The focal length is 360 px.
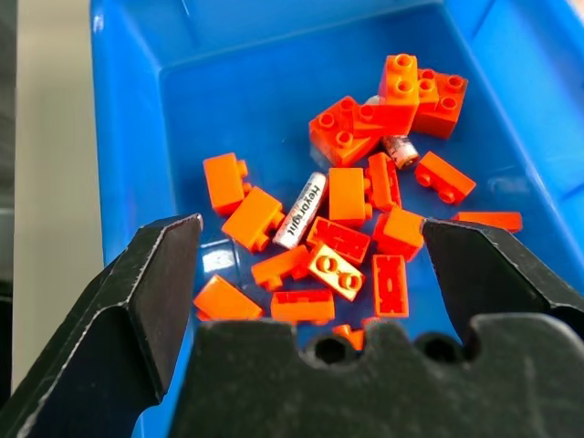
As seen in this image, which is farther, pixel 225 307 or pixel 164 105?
pixel 164 105

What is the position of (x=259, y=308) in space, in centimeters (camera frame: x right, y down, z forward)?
(-1.3, 4.2, 16.9)

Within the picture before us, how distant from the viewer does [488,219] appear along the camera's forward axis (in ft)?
0.58

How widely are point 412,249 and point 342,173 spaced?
0.174 ft

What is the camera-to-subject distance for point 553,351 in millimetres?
47

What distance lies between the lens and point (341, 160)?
195mm

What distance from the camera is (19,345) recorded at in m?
0.19

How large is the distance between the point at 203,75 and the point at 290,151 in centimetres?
8.5

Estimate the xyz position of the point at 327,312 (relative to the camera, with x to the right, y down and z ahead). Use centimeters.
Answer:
(1.8, 4.4, 16.7)

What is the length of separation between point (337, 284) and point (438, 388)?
13.0 cm

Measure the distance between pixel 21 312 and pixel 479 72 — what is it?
0.975ft

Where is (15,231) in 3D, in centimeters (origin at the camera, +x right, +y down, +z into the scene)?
(-16.1, 0.8, 21.1)

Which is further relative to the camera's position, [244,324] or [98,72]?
[98,72]

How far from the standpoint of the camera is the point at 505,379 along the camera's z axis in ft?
0.14

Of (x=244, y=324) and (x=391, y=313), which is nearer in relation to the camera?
(x=244, y=324)

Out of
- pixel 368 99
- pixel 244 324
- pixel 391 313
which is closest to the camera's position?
pixel 244 324

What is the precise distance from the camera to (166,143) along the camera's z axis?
223mm

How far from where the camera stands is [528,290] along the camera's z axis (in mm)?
61

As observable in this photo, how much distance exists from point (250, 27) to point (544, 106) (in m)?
0.18

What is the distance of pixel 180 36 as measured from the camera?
0.23 metres

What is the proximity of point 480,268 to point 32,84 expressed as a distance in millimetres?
303

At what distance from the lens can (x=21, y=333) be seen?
0.19 metres

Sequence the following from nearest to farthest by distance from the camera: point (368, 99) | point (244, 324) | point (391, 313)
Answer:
point (244, 324) < point (391, 313) < point (368, 99)
